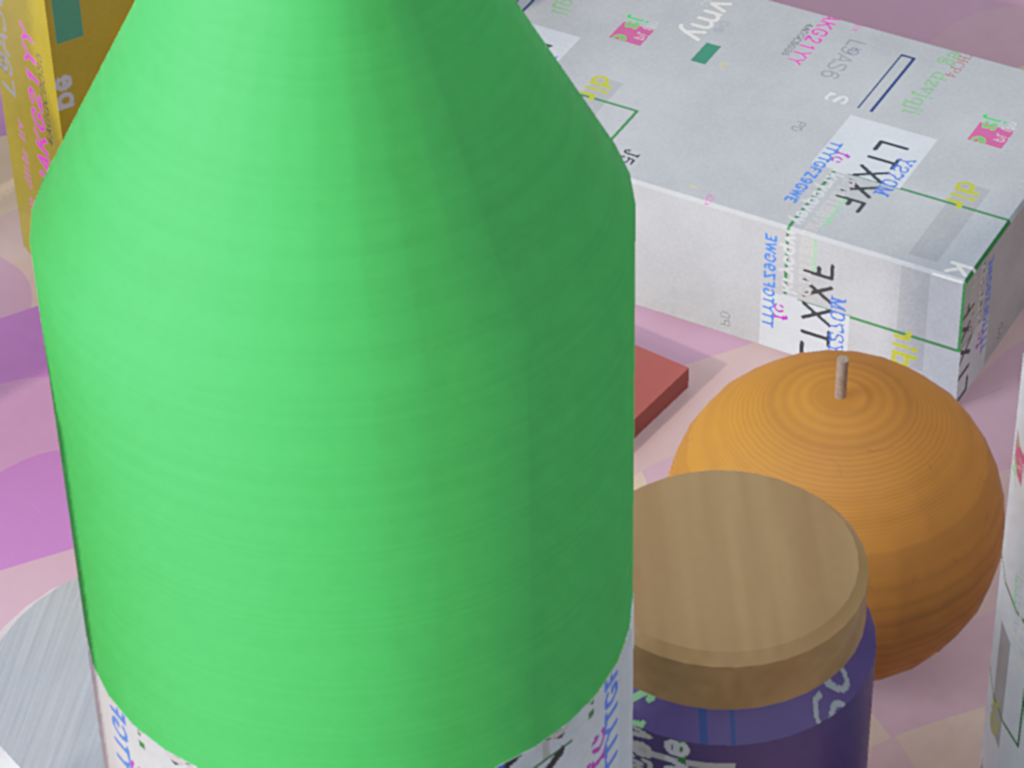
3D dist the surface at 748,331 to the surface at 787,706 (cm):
22.3
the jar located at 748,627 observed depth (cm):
58.7
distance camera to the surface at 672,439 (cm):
77.7
